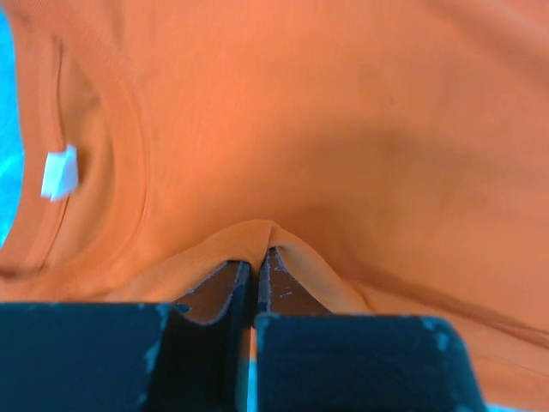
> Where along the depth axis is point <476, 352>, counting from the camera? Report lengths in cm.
26 cm.
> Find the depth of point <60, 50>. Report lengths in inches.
8 in.
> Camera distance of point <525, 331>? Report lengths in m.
0.26 m.
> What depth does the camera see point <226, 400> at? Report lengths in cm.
7 cm.
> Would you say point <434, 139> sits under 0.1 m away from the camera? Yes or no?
No.
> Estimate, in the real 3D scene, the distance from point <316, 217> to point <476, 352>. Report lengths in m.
0.17 m.
